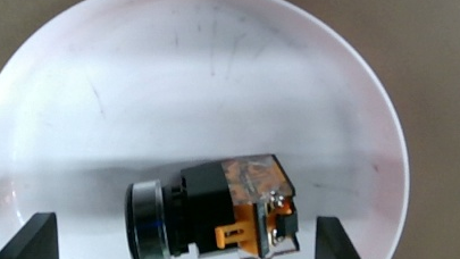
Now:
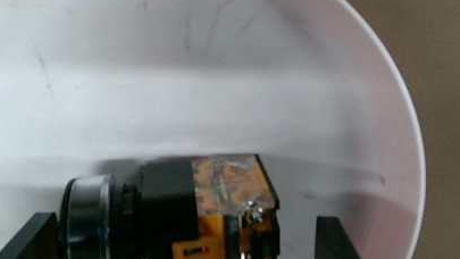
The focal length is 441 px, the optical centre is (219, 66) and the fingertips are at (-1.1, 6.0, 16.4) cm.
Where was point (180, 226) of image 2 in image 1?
[220, 214]
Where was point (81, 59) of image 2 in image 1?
[127, 88]
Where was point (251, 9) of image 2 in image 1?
[261, 40]
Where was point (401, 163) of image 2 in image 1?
[388, 154]
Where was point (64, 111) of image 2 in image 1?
[115, 131]
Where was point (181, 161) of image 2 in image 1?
[213, 164]
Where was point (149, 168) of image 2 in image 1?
[189, 172]
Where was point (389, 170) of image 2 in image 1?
[379, 160]
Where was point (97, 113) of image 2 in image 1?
[142, 129]
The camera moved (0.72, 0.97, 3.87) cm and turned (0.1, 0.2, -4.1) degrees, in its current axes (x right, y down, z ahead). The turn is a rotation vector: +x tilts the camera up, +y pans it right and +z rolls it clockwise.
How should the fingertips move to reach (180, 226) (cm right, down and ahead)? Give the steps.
Match in image 1: (220, 214)
Lens distortion: small
Without the rotation = (220, 214) rotated by (-0.1, -0.2, 4.1) degrees = (208, 214)
Disparity in x = 208 − 180 = 28 px
Pixels from centre = 208 − 219 = -11 px
Depth = (focal length × move right − pixels from centre × move ahead) / disparity = (441 × 0.72 − (-11) × 3.87) / 28 = (317.52 − (-42.57)) / 28 = 360.09 / 28 = 12.9 cm
Right of the camera = (x − centre x) × depth / focal length = (180 − 219) × 12.9 / 441 = -1.1 cm
Down from the camera = (y − centre y) × depth / focal length = (226 − 66) × 12.9 / 441 = 4.7 cm
From the fingertips = (right, down, depth) − fingertips = (-1.1, 4.7, 12.9) − (-1.1, 6.0, 16.4) = (0.0, -1.3, -3.5) cm
Between the fingers? maybe
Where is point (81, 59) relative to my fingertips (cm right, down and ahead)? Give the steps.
Match in image 1: (127, 88)
Lens distortion: small
Without the rotation = (127, 88) rotated by (-0.1, -0.2, 4.1) degrees = (124, 82)
Disparity in x = 124 − 81 = 43 px
Pixels from centre = 124 − 219 = -95 px
Depth = (focal length × move right − pixels from centre × move ahead) / disparity = (441 × 0.72 − (-95) × 3.87) / 43 = (317.52 − (-367.65)) / 43 = 685.17 / 43 = 15.9 cm
Right of the camera = (x − centre x) × depth / focal length = (81 − 219) × 15.9 / 441 = -5.0 cm
Down from the camera = (y − centre y) × depth / focal length = (59 − 66) × 15.9 / 441 = -0.3 cm
From the fingertips = (right, down, depth) − fingertips = (-5.0, -0.3, 15.9) − (-1.1, 6.0, 16.4) = (-3.9, -6.3, -0.5) cm
Between the fingers? no
